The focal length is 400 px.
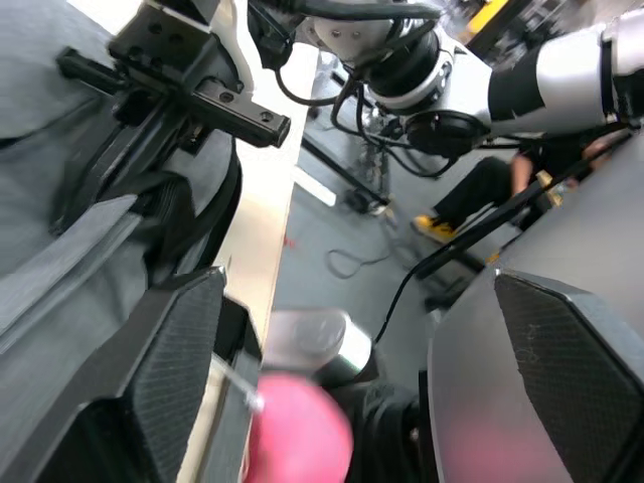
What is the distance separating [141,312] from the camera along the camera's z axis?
0.237ft

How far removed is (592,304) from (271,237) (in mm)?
209

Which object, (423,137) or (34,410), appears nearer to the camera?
(34,410)

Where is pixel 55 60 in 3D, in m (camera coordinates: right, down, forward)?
(-0.128, -0.088, 0.188)

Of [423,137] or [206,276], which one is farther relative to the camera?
[423,137]

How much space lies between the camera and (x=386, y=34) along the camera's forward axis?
24.6 centimetres

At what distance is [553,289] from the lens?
0.079m

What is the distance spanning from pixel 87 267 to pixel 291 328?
0.366 metres

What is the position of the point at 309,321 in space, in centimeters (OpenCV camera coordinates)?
(-1.4, 9.5, 48.0)

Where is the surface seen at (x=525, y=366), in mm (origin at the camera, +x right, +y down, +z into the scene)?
(47, 28, 90)

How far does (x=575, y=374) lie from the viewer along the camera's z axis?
71 mm

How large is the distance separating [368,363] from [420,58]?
0.986 ft

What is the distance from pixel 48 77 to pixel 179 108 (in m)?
0.065

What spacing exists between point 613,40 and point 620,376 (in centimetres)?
29.8

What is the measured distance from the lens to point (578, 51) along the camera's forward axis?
27.5cm

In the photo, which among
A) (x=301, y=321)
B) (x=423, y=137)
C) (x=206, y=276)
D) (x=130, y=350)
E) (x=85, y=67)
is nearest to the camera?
(x=130, y=350)

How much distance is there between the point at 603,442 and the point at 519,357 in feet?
0.096

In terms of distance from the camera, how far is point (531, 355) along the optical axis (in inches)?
3.39

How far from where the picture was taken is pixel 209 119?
0.183 metres

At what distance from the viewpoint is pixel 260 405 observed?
0.607 ft

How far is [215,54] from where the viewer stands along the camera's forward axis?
18.0 cm

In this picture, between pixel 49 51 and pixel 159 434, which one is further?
pixel 49 51

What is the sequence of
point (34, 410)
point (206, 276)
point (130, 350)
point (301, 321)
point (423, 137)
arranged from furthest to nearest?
point (301, 321)
point (423, 137)
point (34, 410)
point (206, 276)
point (130, 350)
